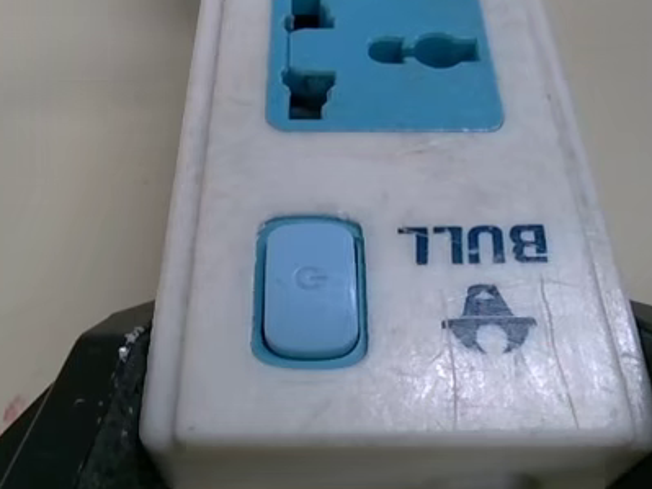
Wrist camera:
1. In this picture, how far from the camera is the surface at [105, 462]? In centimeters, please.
Approx. 6.3 centimeters.
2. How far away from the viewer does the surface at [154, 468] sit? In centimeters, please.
Approx. 7.4 centimeters.
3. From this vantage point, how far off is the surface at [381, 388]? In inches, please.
Approx. 2.7 inches.
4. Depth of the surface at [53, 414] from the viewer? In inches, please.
Approx. 2.5 inches.
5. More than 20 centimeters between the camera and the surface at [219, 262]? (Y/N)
N.
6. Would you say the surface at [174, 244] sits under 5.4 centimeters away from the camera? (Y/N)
N.
